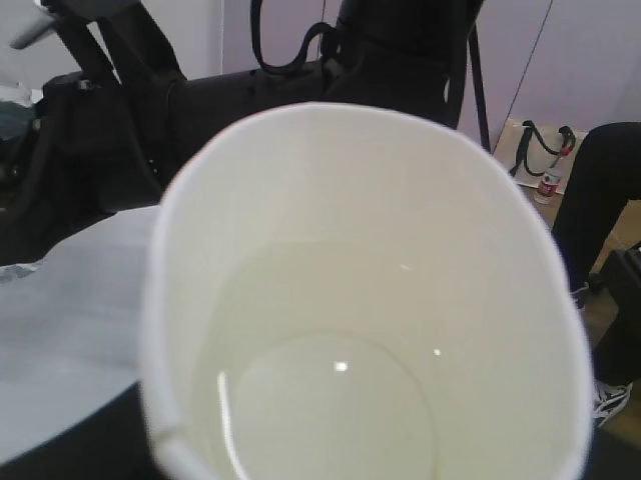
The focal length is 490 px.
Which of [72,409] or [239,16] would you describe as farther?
[239,16]

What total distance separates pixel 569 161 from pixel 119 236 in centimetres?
187.3

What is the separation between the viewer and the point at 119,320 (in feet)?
0.91

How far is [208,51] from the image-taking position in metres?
1.62

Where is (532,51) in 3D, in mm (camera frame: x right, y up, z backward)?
(731, 595, -1715)

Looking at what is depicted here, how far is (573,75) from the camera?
1.75 meters

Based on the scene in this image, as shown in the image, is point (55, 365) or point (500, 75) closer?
point (55, 365)

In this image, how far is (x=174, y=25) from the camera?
1345 mm

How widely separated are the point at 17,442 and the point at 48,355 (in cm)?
4.8

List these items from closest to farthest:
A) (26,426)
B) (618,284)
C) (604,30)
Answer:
(26,426) < (618,284) < (604,30)

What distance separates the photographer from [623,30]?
1.66 metres

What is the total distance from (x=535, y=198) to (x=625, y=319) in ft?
5.48

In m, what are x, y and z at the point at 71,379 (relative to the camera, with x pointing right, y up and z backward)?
(-0.122, -0.077, -0.245)

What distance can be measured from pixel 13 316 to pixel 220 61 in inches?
64.42

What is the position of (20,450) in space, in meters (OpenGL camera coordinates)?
(-0.129, -0.098, -0.213)

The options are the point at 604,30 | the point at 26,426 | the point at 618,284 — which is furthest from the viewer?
the point at 604,30

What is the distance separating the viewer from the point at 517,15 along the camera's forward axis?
5.438 ft

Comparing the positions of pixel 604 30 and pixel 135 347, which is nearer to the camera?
pixel 135 347

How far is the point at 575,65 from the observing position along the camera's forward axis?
68.28 inches

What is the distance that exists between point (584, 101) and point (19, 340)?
6.442ft

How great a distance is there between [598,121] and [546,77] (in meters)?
0.27

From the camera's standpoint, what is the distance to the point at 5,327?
26.3 centimetres

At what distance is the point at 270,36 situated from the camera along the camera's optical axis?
1733 millimetres
